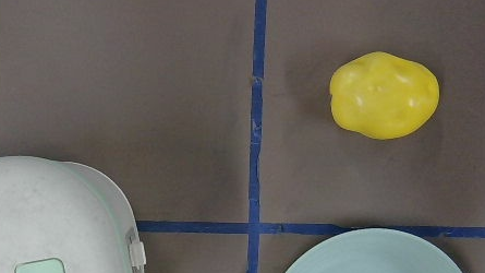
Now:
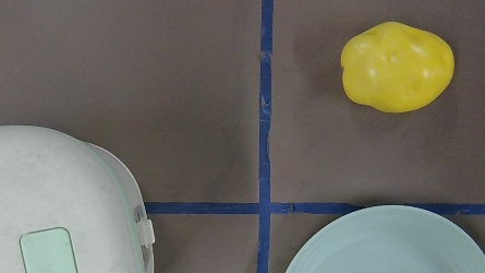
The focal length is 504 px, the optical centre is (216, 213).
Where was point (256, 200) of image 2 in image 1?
[246, 220]
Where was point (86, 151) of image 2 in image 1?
[80, 183]
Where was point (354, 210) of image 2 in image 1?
[341, 232]
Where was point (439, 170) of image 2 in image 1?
[424, 194]
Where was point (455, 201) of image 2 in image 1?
[438, 224]
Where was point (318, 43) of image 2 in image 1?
[308, 69]
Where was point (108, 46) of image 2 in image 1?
[103, 68]
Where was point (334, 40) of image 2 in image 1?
[323, 67]
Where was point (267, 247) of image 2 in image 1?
[256, 266]
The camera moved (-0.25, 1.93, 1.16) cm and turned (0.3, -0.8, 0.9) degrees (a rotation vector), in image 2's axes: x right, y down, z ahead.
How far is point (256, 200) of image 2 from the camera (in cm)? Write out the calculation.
In image 1: (246, 220)
Lens distortion: small
With the camera's turn undone = (246, 220) rotated by (-0.3, 0.8, -0.9) degrees = (253, 222)
Shift in y = 222 - 200 = 22 px
Pixels from centre = 222 - 213 = 9 px
Depth = (focal length × move down - pixels from centre × move ahead) / shift = (504 × 1.93 - 9 × 1.16) / 22 = (972.72 - 10.44) / 22 = 962.28 / 22 = 43.7 cm
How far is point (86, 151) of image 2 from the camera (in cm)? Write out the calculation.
In image 1: (80, 183)
Lens distortion: small
With the camera's turn undone = (80, 183) rotated by (-0.3, 0.8, -0.9) degrees = (87, 188)
Shift in y = 188 - 151 = 37 px
Pixels from centre = 188 - 213 = -25 px
Depth = (focal length × move down - pixels from centre × move ahead) / shift = (504 × 1.93 - (-25) × 1.16) / 37 = (972.72 - (-29)) / 37 = 1001.72 / 37 = 27.1 cm
